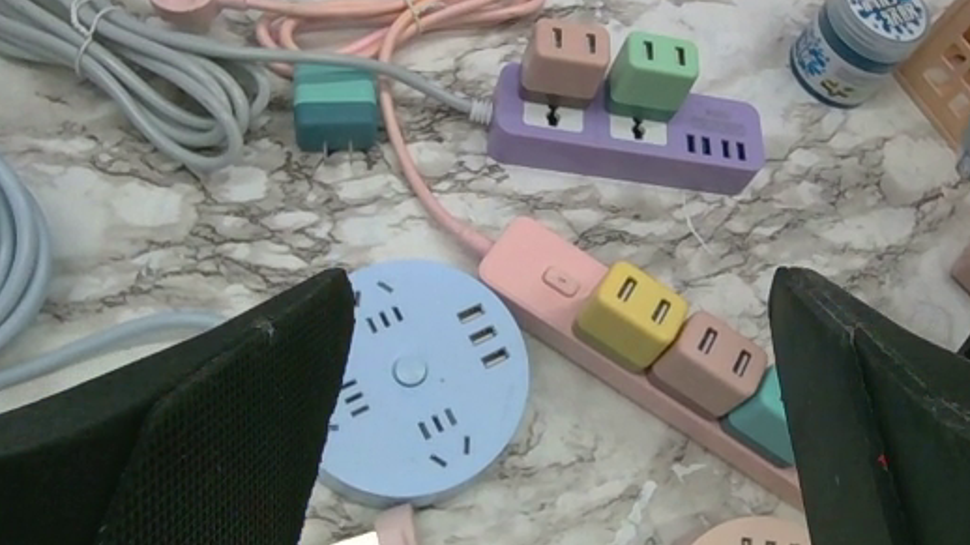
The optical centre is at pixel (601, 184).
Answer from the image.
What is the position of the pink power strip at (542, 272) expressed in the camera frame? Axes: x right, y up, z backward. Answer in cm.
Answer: (-2.9, -4.4, -40.6)
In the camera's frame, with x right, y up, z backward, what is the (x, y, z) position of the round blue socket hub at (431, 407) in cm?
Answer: (-7.4, -9.7, -35.5)
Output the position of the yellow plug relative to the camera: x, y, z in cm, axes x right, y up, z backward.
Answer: (1.5, -5.6, -35.5)
